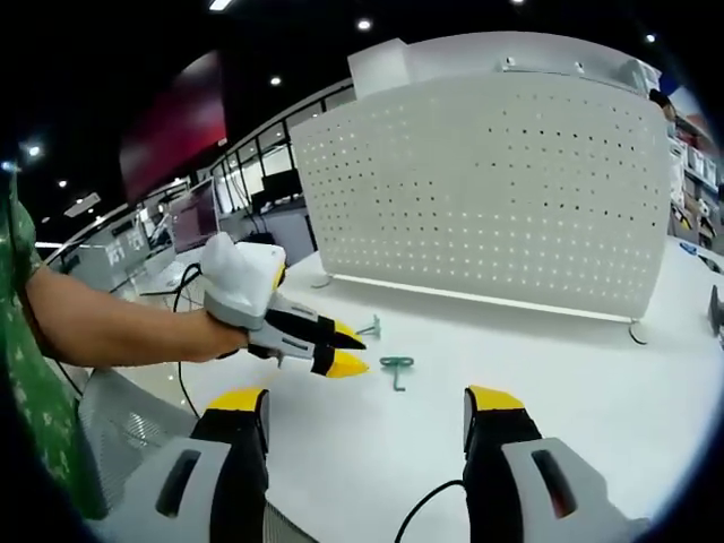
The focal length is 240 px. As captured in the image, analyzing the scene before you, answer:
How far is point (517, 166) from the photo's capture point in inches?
9.97

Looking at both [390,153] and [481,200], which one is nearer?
[481,200]

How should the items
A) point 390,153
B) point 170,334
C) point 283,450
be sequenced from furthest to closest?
point 390,153 > point 283,450 > point 170,334

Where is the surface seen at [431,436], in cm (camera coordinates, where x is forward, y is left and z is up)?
(20.3, -6.8, -16.2)

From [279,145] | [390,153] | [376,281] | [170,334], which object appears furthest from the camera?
[279,145]

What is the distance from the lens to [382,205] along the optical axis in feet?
1.348

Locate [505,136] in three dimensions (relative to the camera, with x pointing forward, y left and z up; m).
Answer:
(0.241, -0.189, 0.196)

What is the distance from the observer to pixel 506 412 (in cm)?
6.8

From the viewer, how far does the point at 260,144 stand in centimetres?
427.6

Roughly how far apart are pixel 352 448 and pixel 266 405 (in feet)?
0.547

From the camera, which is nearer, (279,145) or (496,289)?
(496,289)

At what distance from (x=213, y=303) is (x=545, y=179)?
0.416m

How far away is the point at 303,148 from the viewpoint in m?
0.442

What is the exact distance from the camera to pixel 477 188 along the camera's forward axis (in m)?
0.304

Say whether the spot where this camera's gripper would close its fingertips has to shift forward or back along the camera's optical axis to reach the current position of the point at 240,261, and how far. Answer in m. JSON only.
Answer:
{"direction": "forward", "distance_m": 0.043}

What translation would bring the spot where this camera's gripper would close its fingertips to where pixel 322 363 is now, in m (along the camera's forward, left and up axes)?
(0.100, 0.054, -0.029)

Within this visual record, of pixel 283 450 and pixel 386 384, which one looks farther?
pixel 386 384

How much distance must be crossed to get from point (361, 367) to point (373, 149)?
1.107ft

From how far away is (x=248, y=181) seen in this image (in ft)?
15.597

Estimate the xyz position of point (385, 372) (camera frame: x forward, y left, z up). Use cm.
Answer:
(29.8, -2.5, -12.2)

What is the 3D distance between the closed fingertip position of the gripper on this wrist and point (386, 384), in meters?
0.171

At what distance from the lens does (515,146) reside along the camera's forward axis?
24.0 cm

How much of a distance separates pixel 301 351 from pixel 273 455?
0.453ft

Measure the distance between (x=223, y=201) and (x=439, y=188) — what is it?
5.869m

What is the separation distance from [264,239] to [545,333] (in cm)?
263.7

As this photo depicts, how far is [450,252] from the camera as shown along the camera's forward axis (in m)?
0.382

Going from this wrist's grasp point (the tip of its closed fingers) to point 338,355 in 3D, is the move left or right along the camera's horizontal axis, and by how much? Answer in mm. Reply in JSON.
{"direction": "left", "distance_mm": 39}
